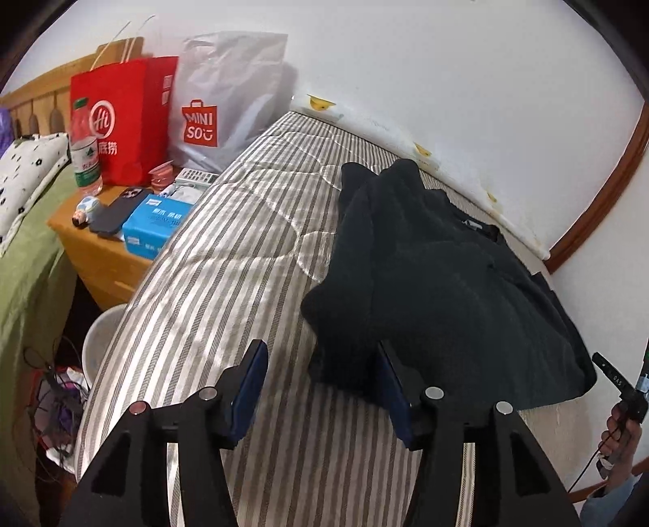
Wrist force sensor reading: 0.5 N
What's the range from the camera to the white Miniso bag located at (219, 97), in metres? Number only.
0.33
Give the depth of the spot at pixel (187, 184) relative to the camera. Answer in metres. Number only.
0.40
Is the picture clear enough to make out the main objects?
Yes, the room is well lit and the main objects look reasonably sharp.
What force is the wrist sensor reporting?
The wrist sensor is reporting a force of 0.5 N.
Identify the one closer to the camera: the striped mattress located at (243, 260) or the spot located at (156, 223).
striped mattress
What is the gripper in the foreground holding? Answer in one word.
Nothing
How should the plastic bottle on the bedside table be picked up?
Grip its sides gently, keeping it upright.
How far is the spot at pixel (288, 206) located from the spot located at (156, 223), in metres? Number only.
0.20
